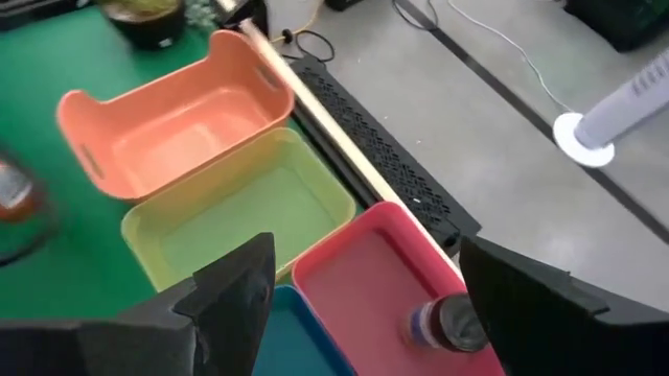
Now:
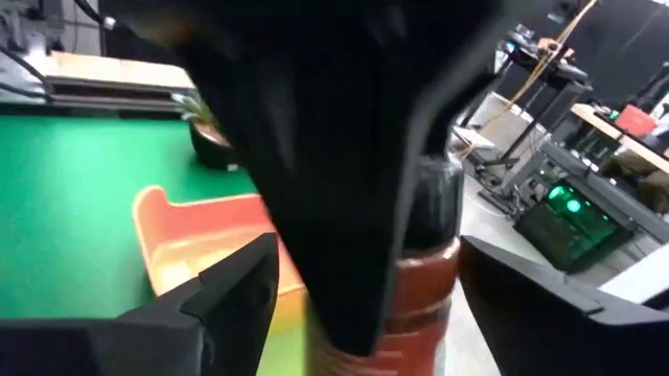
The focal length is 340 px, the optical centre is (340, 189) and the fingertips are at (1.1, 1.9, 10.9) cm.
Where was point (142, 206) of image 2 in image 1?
[64, 115]
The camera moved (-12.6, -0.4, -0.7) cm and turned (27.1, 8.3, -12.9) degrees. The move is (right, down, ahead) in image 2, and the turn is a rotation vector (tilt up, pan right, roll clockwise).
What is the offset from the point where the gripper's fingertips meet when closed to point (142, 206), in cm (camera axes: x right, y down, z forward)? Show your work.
Same point in image 1: (64, 115)
Lens distortion: small
Without the rotation = (64, 115) rotated by (-27.1, -8.3, 12.9) degrees = (-8, 206)
Disparity in x = -8 − 142 = -150 px
Pixels from centre = -8 − 340 = -348 px
Depth = (focal length × move right − pixels from centre × move ahead) / disparity = (340 × (-12.6) − (-348) × (-0.7)) / (-150) = (-4284 − 243.6) / (-150) = -4527.6 / (-150) = 30.2 cm
Right of the camera ≈ -17.8 cm
Down from the camera ≈ 1.5 cm
Offset = (right, down, depth) − fingertips = (-17.8, 1.5, 30.2) − (1.1, 1.9, 10.9) = (-18.9, -0.4, 19.3) cm
Is that point where the fingertips would close? no
